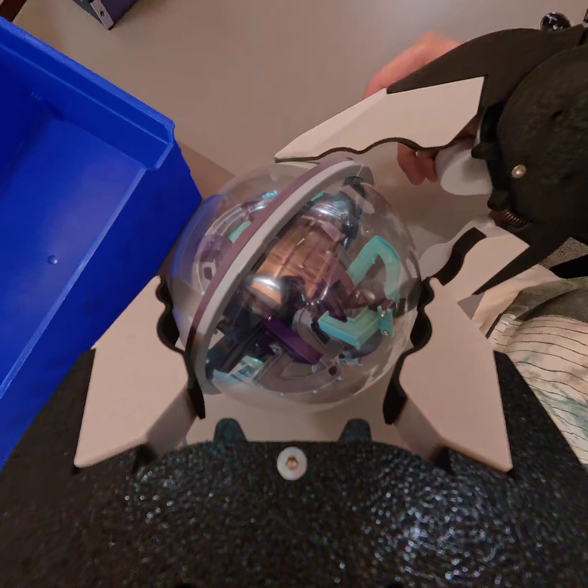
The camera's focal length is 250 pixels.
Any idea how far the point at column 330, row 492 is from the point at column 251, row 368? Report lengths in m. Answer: 0.068m
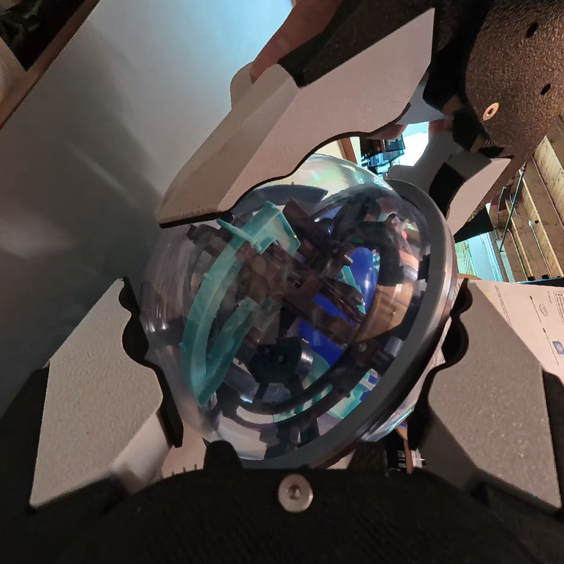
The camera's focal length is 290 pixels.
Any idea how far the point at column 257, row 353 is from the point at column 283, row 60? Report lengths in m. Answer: 0.090m
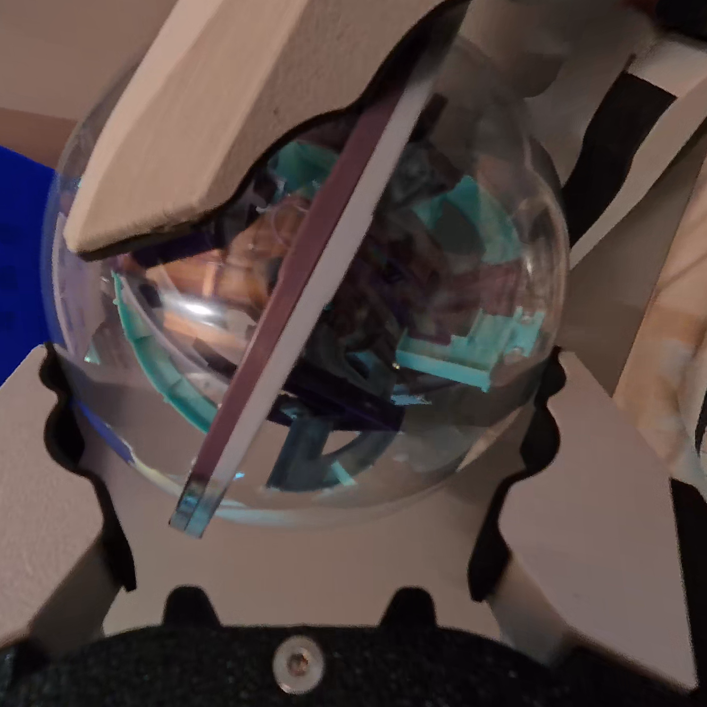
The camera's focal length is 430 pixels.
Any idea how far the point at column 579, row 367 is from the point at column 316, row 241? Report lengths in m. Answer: 0.086m
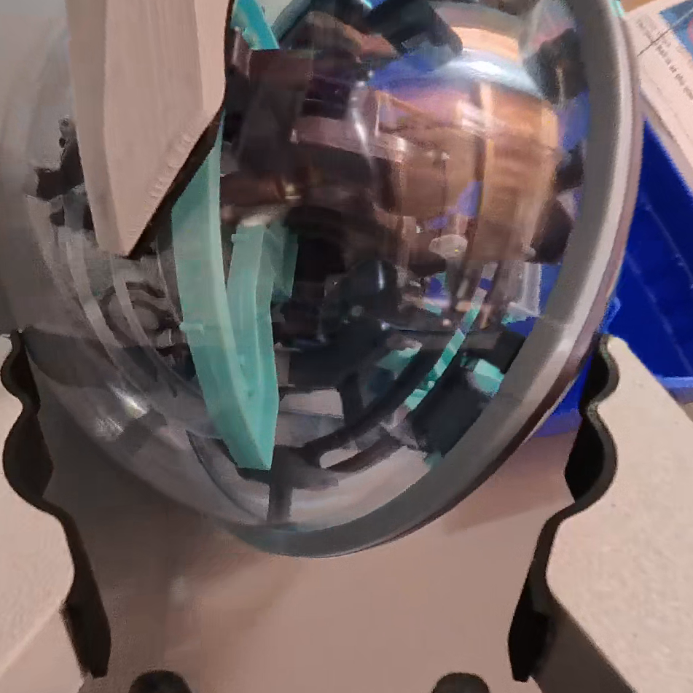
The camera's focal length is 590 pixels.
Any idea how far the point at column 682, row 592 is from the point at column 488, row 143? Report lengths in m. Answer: 0.075m
